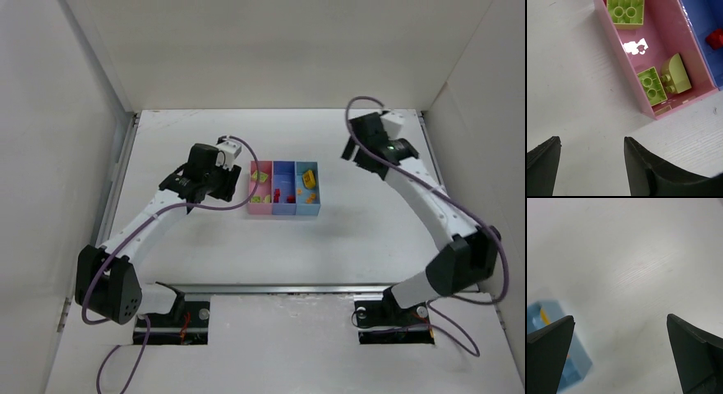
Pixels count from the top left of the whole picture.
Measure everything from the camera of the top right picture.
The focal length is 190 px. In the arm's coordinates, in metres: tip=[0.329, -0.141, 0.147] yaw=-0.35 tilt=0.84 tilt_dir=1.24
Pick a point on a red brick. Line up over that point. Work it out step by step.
Red brick: pixel (722, 36)
Where the gripper would land: (597, 125)
Offset right in the picture ≈ 0.157 m
Offset up in the picture ≈ 0.113 m
Picture right, in the arm's axes = (cos(yaw), sin(yaw)) = (cos(-0.35), sin(-0.35)) = (0.939, -0.343)
Picture up, in the arm's axes = (-sin(yaw), cos(yaw)) = (0.343, 0.939)
Move = offset right × picture right + offset up × picture up = 0.157 × (0.939, -0.343) + 0.113 × (0.343, 0.939) = (0.186, 0.052) m
Target = tip + move = (0.329, -0.141) + (0.186, 0.052) = (0.515, -0.089) m
Distance to move = √(0.186² + 0.052²) = 0.193 m
Already lined up (within 0.02 m)? 0.193 ≥ 0.02, so no
